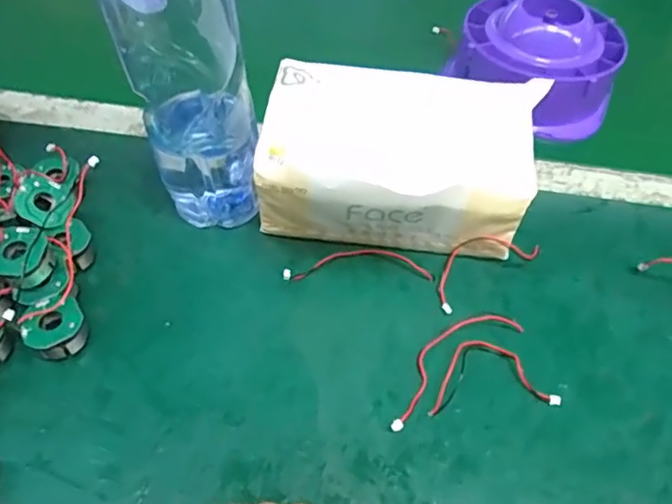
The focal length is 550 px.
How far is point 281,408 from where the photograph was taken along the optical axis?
0.954 ft

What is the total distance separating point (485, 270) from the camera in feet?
1.157

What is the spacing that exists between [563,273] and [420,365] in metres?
0.118

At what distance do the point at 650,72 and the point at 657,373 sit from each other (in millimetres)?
838

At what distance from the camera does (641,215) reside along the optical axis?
0.380 metres

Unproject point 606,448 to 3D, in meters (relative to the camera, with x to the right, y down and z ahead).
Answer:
(0.138, 0.101, 0.284)

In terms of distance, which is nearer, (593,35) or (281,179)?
(281,179)

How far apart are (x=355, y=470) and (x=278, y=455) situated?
0.128ft

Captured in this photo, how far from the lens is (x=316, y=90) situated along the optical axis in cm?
33.2

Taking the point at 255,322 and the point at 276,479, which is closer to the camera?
the point at 276,479

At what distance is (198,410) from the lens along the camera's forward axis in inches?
11.47

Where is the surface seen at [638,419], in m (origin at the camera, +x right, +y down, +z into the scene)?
(0.160, 0.088, 0.293)

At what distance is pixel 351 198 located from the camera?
1.035 feet

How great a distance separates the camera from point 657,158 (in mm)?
1020

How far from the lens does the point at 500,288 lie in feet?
1.128

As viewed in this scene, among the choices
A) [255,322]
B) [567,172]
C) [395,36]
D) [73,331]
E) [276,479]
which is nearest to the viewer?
[276,479]

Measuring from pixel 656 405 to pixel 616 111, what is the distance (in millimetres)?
875

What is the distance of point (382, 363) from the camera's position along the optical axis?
310 mm

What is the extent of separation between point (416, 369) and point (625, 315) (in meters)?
0.136

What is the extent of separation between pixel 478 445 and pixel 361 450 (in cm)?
6.0

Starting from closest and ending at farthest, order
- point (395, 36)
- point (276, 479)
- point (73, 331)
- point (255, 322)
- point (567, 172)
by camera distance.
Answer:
1. point (276, 479)
2. point (73, 331)
3. point (255, 322)
4. point (567, 172)
5. point (395, 36)

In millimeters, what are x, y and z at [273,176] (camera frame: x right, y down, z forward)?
(-36, -43, 313)

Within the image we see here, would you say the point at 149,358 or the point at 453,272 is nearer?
the point at 149,358
